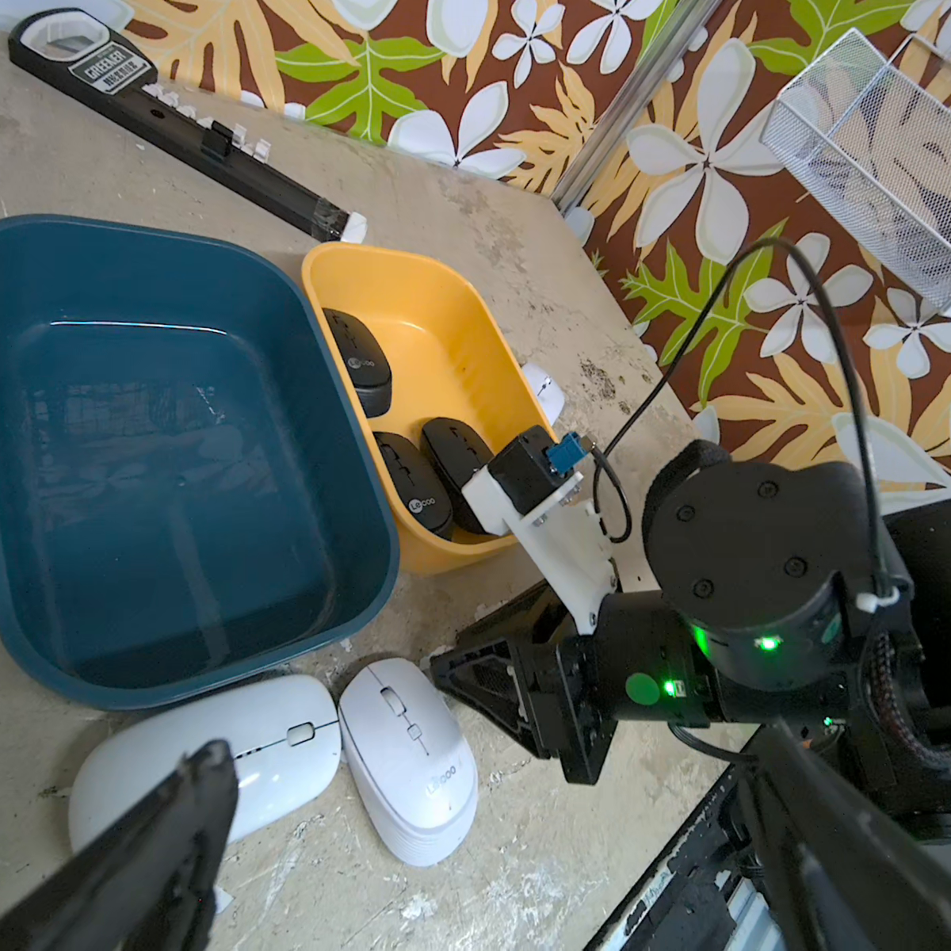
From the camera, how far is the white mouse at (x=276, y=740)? ~24.8 centimeters.
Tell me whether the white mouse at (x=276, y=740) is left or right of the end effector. Left.
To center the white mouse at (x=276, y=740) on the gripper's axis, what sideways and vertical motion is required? 10.7 centimeters left / 13.1 centimeters down.
